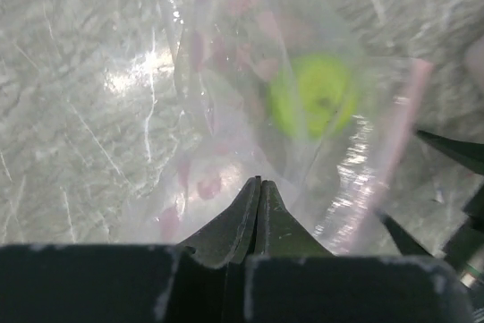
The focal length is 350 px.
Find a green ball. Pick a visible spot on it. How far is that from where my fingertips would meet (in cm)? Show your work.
Where the fingertips would meet: at (263, 187), depth ≈ 14.9 cm
Green ball: at (323, 82), depth ≈ 36.1 cm
Forward = object depth - fingertip depth = 36.1 - 14.9 = 21.2 cm
Right of the fingertips ≈ 5.4 cm
Down from the fingertips ≈ -8.2 cm
Distance = sqrt(forward^2 + right^2 + down^2) = sqrt(21.2^2 + 5.4^2 + (-8.2)^2) = 23.4 cm
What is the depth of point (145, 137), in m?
0.357
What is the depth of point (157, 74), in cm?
34.3
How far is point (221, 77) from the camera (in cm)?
35.1
